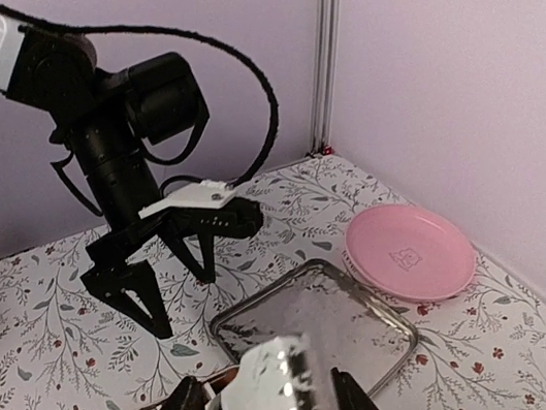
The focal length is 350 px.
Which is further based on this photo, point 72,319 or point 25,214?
point 25,214

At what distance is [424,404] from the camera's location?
0.306 metres

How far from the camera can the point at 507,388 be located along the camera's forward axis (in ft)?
1.007

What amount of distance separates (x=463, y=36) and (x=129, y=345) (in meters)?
0.614

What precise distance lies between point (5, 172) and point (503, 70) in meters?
0.779

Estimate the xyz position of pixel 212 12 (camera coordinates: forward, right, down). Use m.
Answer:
(0.527, -0.100, -0.324)

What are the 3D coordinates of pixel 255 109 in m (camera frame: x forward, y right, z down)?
(0.671, -0.034, -0.185)

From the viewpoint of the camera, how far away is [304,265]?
468 millimetres

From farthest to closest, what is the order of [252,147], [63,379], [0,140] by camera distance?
[252,147] > [0,140] > [63,379]

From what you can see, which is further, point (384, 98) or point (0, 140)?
point (384, 98)

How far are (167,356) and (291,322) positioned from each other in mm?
148

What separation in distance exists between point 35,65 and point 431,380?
1.563 ft

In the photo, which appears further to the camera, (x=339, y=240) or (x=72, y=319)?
(x=339, y=240)

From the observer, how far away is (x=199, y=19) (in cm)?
52.1

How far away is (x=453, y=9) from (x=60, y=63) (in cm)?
51.4

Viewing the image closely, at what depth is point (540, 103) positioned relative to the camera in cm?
36.6

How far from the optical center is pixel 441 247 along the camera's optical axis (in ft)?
1.628

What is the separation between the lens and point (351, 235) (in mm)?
503

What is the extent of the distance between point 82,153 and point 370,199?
18.90 inches

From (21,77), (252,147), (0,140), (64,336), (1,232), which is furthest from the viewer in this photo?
(252,147)

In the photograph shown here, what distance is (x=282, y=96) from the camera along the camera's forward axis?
27.22 inches

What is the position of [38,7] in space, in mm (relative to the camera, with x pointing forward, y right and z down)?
(371, -333, -285)

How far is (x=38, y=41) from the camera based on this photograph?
0.643 feet
